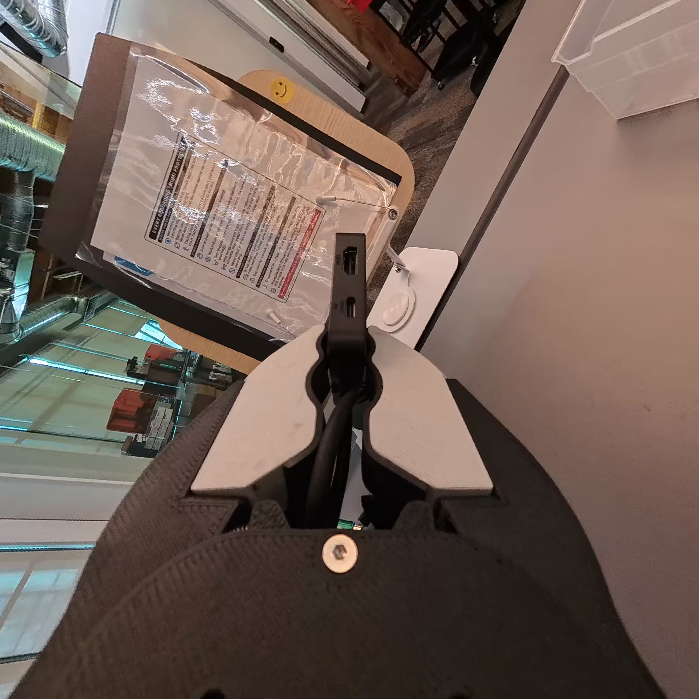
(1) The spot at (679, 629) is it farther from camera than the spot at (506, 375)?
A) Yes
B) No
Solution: B
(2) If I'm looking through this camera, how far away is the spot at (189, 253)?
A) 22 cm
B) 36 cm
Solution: B
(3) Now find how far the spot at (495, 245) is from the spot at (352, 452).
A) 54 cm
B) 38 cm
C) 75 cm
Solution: B
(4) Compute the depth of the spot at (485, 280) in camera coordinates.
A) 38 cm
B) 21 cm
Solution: A
